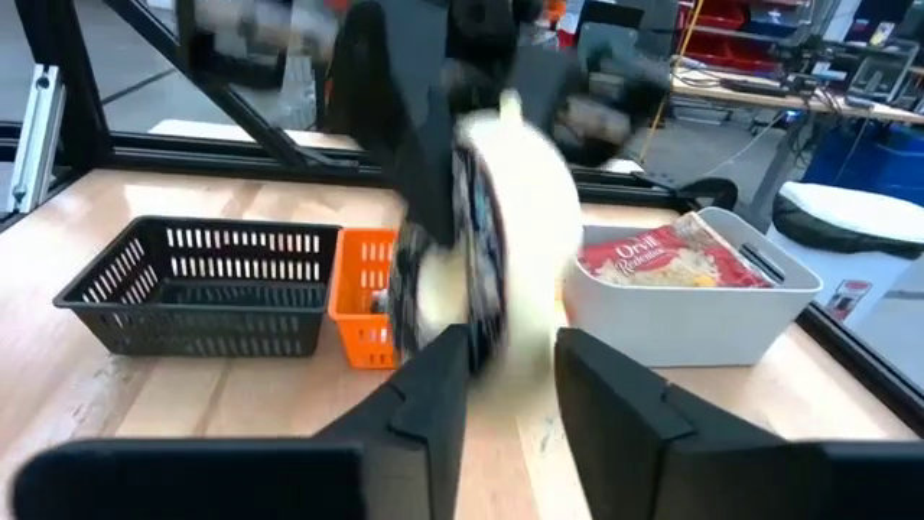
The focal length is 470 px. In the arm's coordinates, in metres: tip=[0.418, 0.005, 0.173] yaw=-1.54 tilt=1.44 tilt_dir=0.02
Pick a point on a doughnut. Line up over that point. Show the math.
Doughnut: pixel (498, 246)
Where the gripper would land: (509, 341)
Gap right in the picture ≈ -0.005 m
Gap up in the picture ≈ 0.007 m
Picture right, in the arm's axes = (cos(yaw), sin(yaw)) = (cos(-1.54), sin(-1.54)) = (0.031, -1.000)
Picture up, in the arm's axes = (-sin(yaw), cos(yaw)) = (1.000, 0.031)
Move = gap right · picture right + gap up · picture up = -0.005 · (0.031, -1.000) + 0.007 · (1.000, 0.031) = (0.007, 0.005) m
Goal = tip + move = (0.418, 0.005) + (0.007, 0.005) = (0.425, 0.010) m
Distance to move = √(0.007² + 0.005²) = 0.009 m
Lined up before moving (within 0.02 m)? 0.009 < 0.02, so yes
